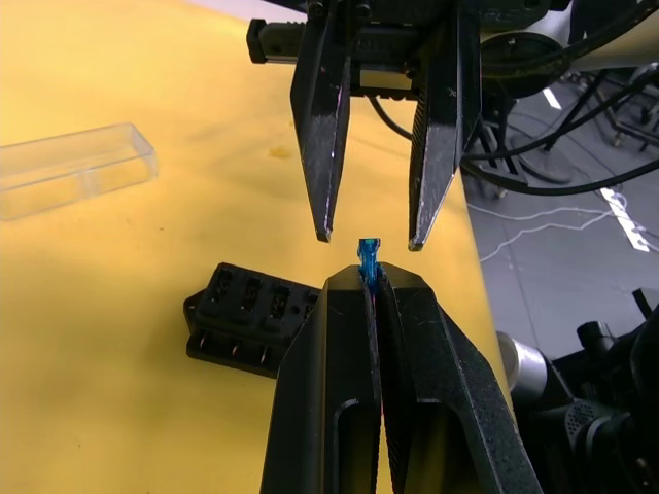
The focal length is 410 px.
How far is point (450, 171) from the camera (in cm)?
10.4
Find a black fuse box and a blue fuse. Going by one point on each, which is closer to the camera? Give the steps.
Black fuse box: pixel (245, 319), depth ≈ 18.6 cm
Blue fuse: pixel (369, 246), depth ≈ 9.4 cm
Comparison: 9.4 < 18.6
Closer to the camera: blue fuse
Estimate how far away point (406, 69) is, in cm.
14.6
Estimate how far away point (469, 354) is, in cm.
6.7
